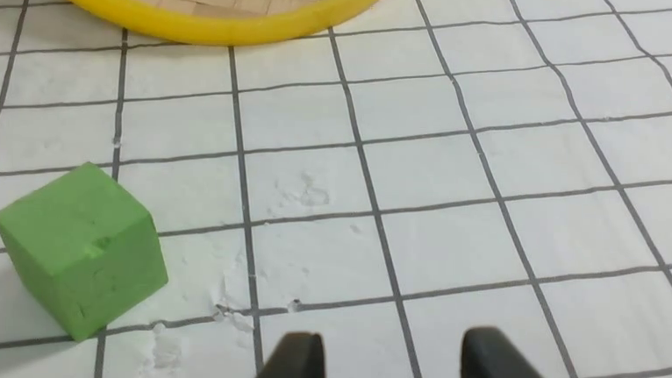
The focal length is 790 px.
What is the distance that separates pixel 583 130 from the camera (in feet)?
1.072

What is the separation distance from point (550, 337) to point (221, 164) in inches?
5.47

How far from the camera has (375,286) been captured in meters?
0.267

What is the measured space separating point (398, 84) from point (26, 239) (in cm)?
17.4

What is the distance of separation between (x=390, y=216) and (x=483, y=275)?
4.1 centimetres

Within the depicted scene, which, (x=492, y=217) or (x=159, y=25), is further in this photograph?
(x=159, y=25)

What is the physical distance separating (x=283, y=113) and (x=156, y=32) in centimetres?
7.5

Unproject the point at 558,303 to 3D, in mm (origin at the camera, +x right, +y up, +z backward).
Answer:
(74, -38, -264)

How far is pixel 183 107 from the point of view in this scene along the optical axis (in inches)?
13.21

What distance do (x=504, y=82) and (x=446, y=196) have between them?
7.9 centimetres

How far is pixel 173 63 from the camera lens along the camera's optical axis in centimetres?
35.7

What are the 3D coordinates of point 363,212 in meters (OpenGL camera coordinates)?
(0.010, -0.009, -0.292)

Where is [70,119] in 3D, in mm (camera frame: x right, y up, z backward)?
(-108, 28, -329)

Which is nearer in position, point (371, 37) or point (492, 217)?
point (492, 217)

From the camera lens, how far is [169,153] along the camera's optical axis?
31.4cm

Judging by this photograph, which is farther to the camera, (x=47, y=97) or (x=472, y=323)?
(x=47, y=97)

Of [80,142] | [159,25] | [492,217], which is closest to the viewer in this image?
[492,217]

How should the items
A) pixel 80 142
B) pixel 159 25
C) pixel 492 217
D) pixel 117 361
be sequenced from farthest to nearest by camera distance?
pixel 159 25 > pixel 80 142 > pixel 492 217 > pixel 117 361

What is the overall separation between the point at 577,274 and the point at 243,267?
115 millimetres

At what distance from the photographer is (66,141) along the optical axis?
319 millimetres

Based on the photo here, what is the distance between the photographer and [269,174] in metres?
0.307

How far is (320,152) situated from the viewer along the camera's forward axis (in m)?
0.316

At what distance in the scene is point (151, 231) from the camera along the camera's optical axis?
248 mm
